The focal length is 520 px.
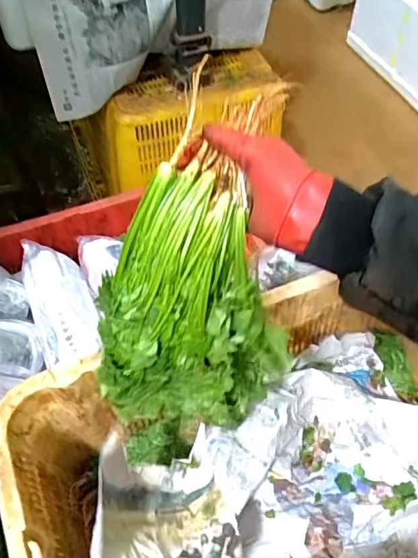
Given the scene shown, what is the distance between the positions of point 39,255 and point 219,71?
1.844 feet

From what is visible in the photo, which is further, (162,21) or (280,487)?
(162,21)

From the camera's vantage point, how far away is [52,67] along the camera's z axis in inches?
41.68

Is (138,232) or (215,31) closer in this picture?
(138,232)

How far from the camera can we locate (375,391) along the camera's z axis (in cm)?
88.2

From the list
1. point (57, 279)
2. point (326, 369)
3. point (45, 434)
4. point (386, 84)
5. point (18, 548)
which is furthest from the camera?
point (386, 84)

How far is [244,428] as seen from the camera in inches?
27.82

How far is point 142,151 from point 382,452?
78.2 cm

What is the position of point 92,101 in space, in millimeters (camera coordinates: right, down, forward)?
(-241, -367, 1108)

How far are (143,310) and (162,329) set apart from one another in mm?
25

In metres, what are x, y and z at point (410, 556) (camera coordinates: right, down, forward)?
(0.289, 0.399, 0.718)

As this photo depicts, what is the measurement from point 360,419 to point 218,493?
25.7cm

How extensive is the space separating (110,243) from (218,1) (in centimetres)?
58.7

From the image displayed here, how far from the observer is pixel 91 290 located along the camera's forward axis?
1.009 meters

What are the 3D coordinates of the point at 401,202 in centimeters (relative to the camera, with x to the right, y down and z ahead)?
(13.6, -5.4, 36.7)

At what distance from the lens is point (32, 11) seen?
1006 mm

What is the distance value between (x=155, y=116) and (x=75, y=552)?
2.729 feet

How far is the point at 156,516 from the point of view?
0.649m

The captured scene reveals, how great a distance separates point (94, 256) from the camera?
3.396ft

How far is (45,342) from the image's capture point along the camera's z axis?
3.022ft

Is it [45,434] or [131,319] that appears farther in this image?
[45,434]

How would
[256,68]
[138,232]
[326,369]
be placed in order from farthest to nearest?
[256,68]
[326,369]
[138,232]

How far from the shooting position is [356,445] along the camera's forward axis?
779 millimetres
